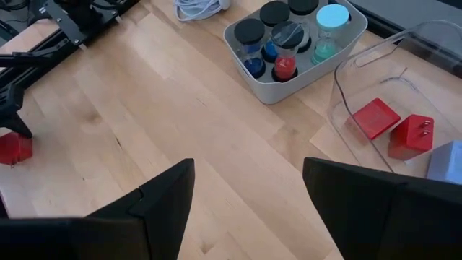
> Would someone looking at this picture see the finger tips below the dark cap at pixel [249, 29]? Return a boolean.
True.
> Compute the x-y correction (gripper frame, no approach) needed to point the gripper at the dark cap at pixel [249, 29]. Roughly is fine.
Right: 1 inch, then up: 3 inches.
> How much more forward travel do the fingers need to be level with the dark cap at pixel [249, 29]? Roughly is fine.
11 inches.
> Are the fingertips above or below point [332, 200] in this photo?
In the photo, the fingertips are above point [332, 200].
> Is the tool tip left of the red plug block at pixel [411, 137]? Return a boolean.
True
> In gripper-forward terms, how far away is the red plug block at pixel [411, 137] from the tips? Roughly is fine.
7 inches.
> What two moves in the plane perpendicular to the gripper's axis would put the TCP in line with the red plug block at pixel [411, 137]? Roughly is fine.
Right: 9 inches, then down: 2 inches.
